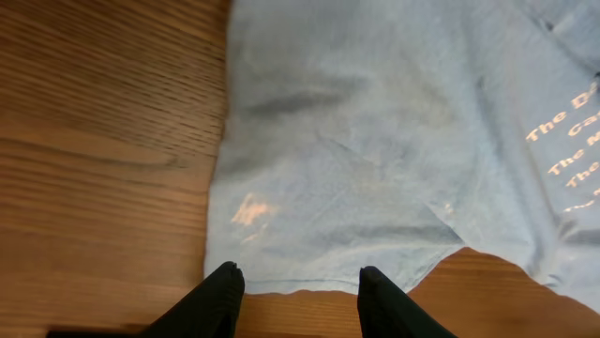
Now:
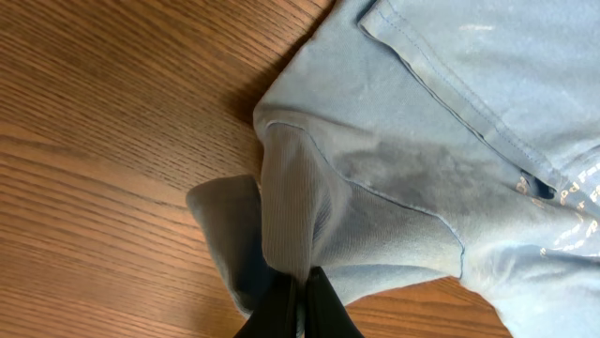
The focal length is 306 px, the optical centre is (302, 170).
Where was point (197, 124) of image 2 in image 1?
[121, 48]
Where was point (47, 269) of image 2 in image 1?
[2, 246]
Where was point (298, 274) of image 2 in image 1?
on the gripper
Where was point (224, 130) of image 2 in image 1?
[163, 53]
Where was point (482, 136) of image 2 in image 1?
[545, 28]
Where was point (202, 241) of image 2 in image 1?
[174, 201]
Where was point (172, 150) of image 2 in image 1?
[98, 90]
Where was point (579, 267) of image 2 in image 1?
out of view
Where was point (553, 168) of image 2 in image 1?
out of view
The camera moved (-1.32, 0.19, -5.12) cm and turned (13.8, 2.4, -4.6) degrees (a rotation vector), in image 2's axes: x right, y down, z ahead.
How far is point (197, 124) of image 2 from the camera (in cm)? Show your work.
In image 1: (121, 48)
Lens distortion: small
Without the rotation = (121, 48) rotated by (-13.8, -2.4, 4.6) degrees = (124, 112)
Shift in x = 124 - 197 = -73 px
Pixels from centre = 124 - 302 = -178 px
Depth = (focal length * move right - pixels from centre * move ahead) / shift = (306 * (-1.32) - (-178) * (-5.12)) / (-73) = (-403.92 - 911.36) / (-73) = -1315.28 / (-73) = 18.0 cm
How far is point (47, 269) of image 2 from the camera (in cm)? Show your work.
In image 1: (2, 246)
Lens distortion: small
Without the rotation = (2, 246) rotated by (-13.8, -2.4, 4.6) degrees = (-62, 307)
Shift in x = -62 - 47 = -109 px
Pixels from centre = -62 - 302 = -364 px
Depth = (focal length * move right - pixels from centre * move ahead) / shift = (306 * (-1.32) - (-364) * (-5.12)) / (-109) = (-403.92 - 1863.68) / (-109) = -2267.6 / (-109) = 20.8 cm
